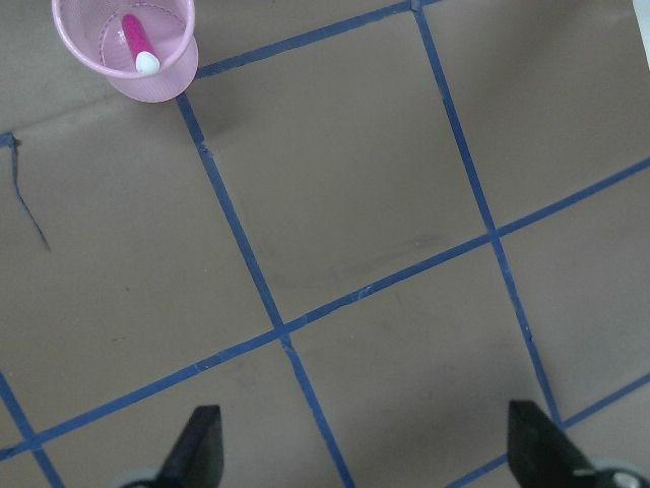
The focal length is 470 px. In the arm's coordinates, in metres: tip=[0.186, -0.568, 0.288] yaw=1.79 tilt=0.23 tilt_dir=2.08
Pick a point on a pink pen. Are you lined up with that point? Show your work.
Pink pen: pixel (147, 65)
Going straight down, the gripper lands at: (271, 293)
Error right in the picture ≈ -0.087 m
Error up in the picture ≈ 0.169 m
Picture right, in the arm's axes = (cos(yaw), sin(yaw)) = (cos(1.79), sin(1.79)) = (-0.217, 0.976)
Picture up, in the arm's axes = (-sin(yaw), cos(yaw)) = (-0.976, -0.217)
Move = error right × picture right + error up × picture up = -0.087 × (-0.217, 0.976) + 0.169 × (-0.976, -0.217) = (-0.146, -0.122) m
New position = tip + move = (0.186, -0.568) + (-0.146, -0.122) = (0.040, -0.690) m
Length of the move = √((-0.146)² + (-0.122)²) = 0.190 m
Lined up (within 0.02 m)? 0.190 ≥ 0.02, so no
